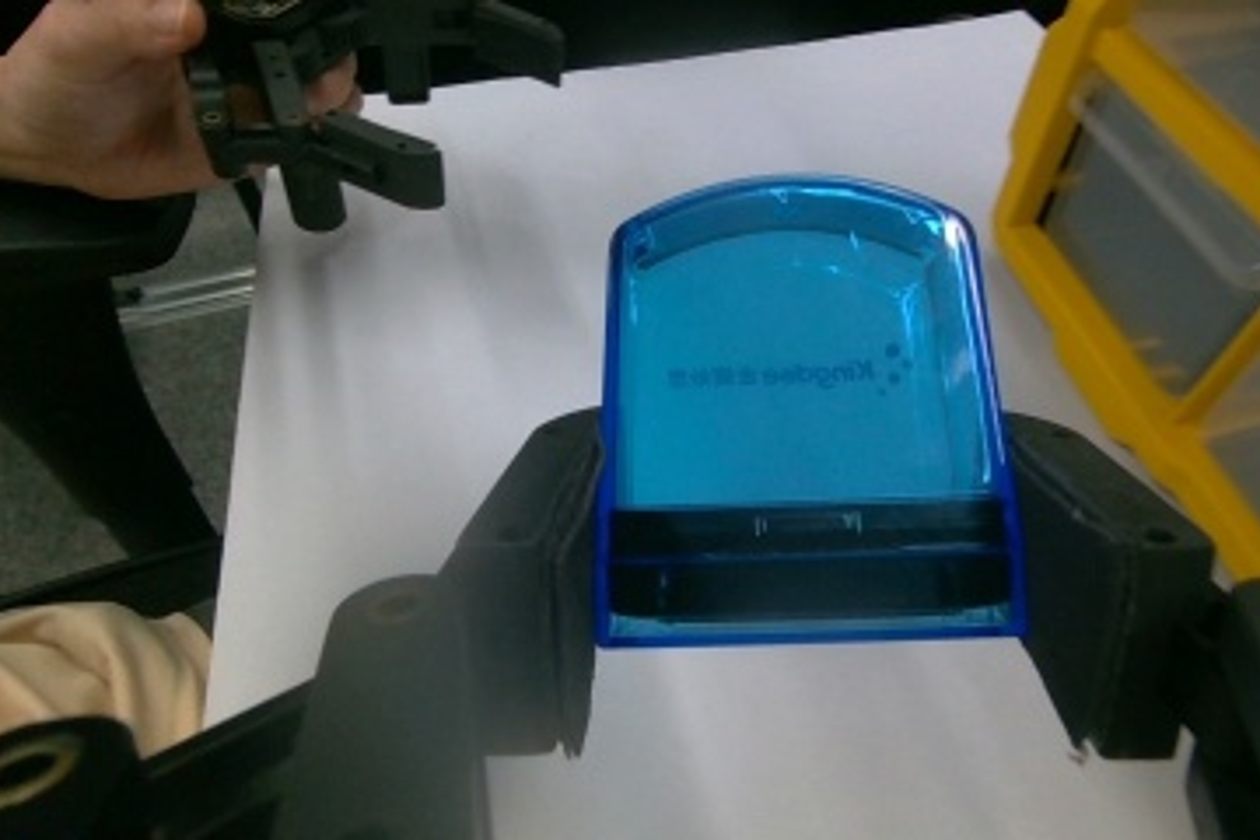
Width of the blue translucent case please. [inches] Return JSON.
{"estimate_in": 1.8}
What's the camera depth reading for the blue translucent case? [inches] Return JSON.
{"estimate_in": 3.2}
